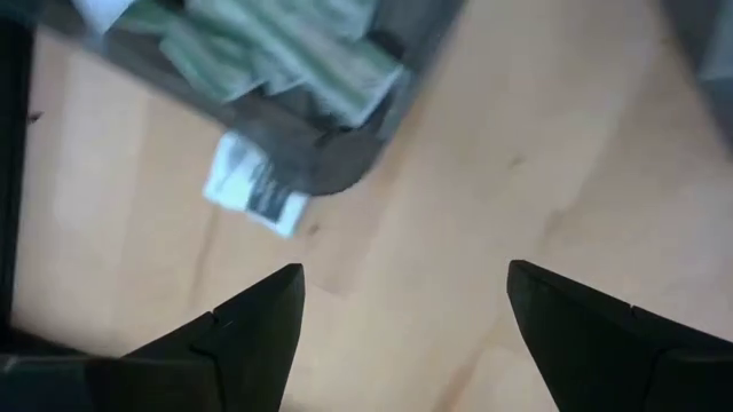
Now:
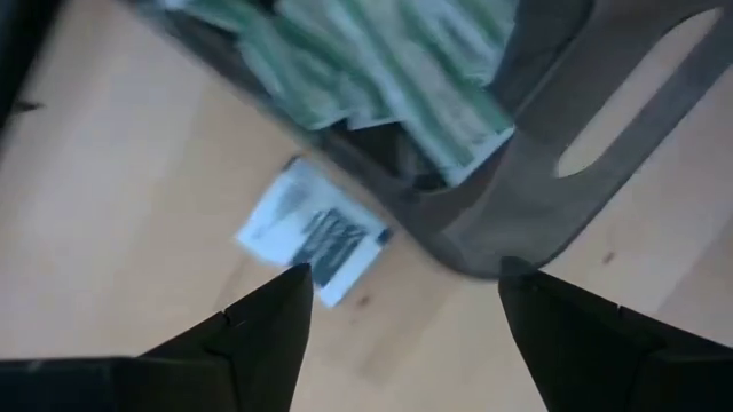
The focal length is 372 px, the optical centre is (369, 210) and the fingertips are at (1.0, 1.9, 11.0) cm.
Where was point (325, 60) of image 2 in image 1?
[239, 41]
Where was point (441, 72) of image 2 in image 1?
[324, 35]
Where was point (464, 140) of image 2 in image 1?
[358, 86]
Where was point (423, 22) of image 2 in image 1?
out of view
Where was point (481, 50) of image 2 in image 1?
[348, 11]
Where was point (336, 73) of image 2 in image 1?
[248, 50]
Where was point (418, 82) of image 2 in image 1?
[309, 47]
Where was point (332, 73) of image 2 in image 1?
[244, 51]
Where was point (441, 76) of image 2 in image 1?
[325, 38]
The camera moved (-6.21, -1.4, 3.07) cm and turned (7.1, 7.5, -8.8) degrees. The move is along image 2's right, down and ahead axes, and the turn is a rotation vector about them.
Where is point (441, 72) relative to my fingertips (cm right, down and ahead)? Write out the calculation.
Match in image 1: (324, 35)
Lens distortion: small
With the camera's turn undone = (324, 35) rotated by (-7.1, -7.5, 8.8) degrees = (301, 77)
Shift in x = 301 - 441 = -140 px
Pixels from centre = 301 - 369 = -68 px
Depth = (focal length * move right - pixels from centre * move ahead) / shift = (372 * (-6.21) - (-68) * 3.07) / (-140) = (-2310.12 - (-208.76)) / (-140) = -2101.36 / (-140) = 15.0 cm
Right of the camera = (x - centre x) * depth / focal length = (441 - 369) * 15.0 / 372 = 2.9 cm
Down from the camera = (y - centre y) * depth / focal length = (72 - 210) * 15.0 / 372 = -5.6 cm
From the fingertips = (right, down, depth) - fingertips = (2.9, -5.6, 15.0) - (1.0, 1.9, 11.0) = (1.9, -7.5, 4.0) cm
Would closing now pinch that exact spot? no
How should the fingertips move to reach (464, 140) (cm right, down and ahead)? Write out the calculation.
Match in image 1: (358, 86)
Lens distortion: small
With the camera's turn undone = (358, 86) rotated by (-7.1, -7.5, 8.8) degrees = (325, 131)
Shift in x = 325 - 464 = -139 px
Pixels from centre = 325 - 369 = -44 px
Depth = (focal length * move right - pixels from centre * move ahead) / shift = (372 * (-6.21) - (-44) * 3.07) / (-139) = (-2310.12 - (-135.08)) / (-139) = -2175.04 / (-139) = 15.6 cm
Right of the camera = (x - centre x) * depth / focal length = (464 - 369) * 15.6 / 372 = 4.0 cm
Down from the camera = (y - centre y) * depth / focal length = (140 - 210) * 15.6 / 372 = -2.9 cm
From the fingertips = (right, down, depth) - fingertips = (4.0, -2.9, 15.6) - (1.0, 1.9, 11.0) = (3.0, -4.8, 4.6) cm
Would closing now pinch that exact spot? no
